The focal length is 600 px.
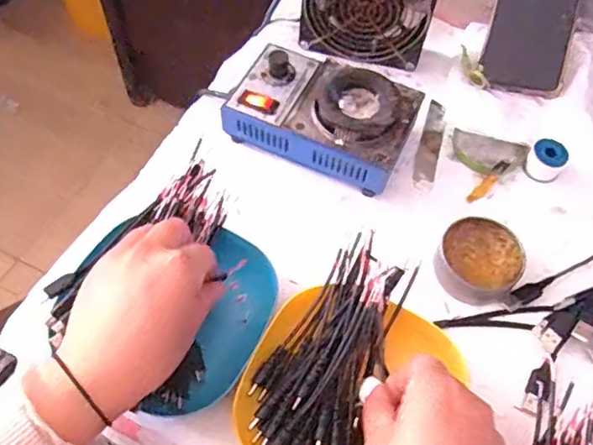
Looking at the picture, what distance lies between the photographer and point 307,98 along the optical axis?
0.504 m

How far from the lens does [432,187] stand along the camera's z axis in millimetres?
515

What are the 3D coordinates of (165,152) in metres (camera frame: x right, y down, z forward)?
(-0.114, -0.061, 0.524)

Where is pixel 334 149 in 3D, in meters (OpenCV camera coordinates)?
(0.031, -0.059, 0.484)

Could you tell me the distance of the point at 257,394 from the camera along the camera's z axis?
397 mm

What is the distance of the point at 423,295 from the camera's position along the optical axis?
461 mm

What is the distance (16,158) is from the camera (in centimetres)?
117.3

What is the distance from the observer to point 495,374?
0.427 meters

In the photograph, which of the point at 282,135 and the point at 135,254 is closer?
the point at 135,254

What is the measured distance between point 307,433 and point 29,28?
4.033ft

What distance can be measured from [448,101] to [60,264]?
0.368 meters

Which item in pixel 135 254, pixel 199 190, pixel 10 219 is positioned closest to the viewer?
pixel 135 254

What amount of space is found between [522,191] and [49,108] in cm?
96.2

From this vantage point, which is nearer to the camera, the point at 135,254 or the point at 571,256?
the point at 135,254

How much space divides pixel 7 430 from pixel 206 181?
21.5cm

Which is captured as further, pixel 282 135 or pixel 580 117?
pixel 580 117

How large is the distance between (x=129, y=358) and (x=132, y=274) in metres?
0.048

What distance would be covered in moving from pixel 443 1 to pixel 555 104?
16.7 cm

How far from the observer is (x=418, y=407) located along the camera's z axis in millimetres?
314

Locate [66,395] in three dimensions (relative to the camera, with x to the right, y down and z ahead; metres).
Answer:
(-0.121, 0.091, 0.316)

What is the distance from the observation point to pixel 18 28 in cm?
130.5

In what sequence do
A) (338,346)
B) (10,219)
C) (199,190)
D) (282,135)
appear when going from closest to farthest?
(338,346), (199,190), (282,135), (10,219)

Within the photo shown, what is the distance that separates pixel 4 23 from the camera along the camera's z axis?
4.324 feet
